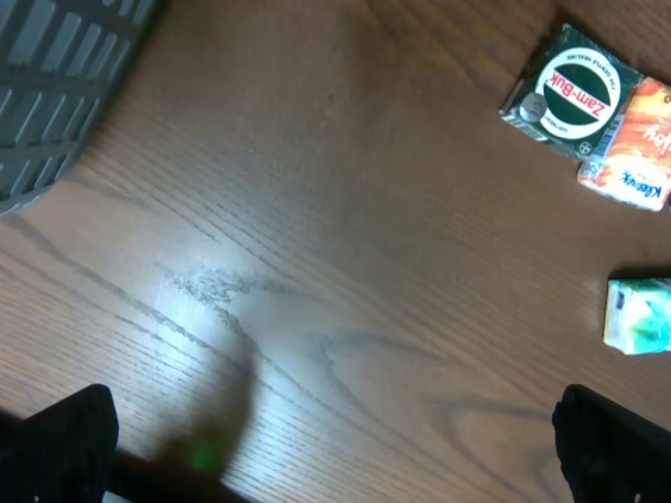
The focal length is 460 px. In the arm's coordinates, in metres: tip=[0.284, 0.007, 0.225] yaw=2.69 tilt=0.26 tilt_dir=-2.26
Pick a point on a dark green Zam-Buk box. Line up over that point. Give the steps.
Dark green Zam-Buk box: at (566, 102)
Where the gripper would land: (309, 233)
Offset right in the image ≈ 0.163 m
Offset up in the image ≈ 0.090 m
Image right, in the arm's axes = (cos(yaw), sin(yaw)) = (cos(2.69), sin(2.69)) = (-0.900, 0.436)
Image up, in the arm's axes = (-sin(yaw), cos(yaw)) = (-0.436, -0.900)
Move = offset right × image right + offset up × image up = 0.163 × (-0.900, 0.436) + 0.090 × (-0.436, -0.900) = (-0.186, -0.010) m
New position = tip + move = (0.284, 0.007) + (-0.186, -0.010) = (0.098, -0.003) m
Distance to move = √((-0.186)² + (-0.010)²) = 0.186 m
Lined up before the move (within 0.02 m)? 0.186 ≥ 0.02, so no
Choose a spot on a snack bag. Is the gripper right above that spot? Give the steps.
Snack bag: at (631, 172)
Where the gripper would land: (309, 233)
Offset right in the image ≈ 0.209 m
Offset up in the image ≈ 0.047 m
Image right, in the arm's axes = (cos(yaw), sin(yaw)) = (cos(2.69), sin(2.69)) = (-0.900, 0.436)
Image up, in the arm's axes = (-sin(yaw), cos(yaw)) = (-0.436, -0.900)
Move = offset right × image right + offset up × image up = 0.209 × (-0.900, 0.436) + 0.047 × (-0.436, -0.900) = (-0.209, 0.049) m
New position = tip + move = (0.284, 0.007) + (-0.209, 0.049) = (0.075, 0.056) m
Distance to move = √((-0.209)² + 0.049²) = 0.215 m
Lined up (within 0.02 m)? 0.215 ≥ 0.02, so no
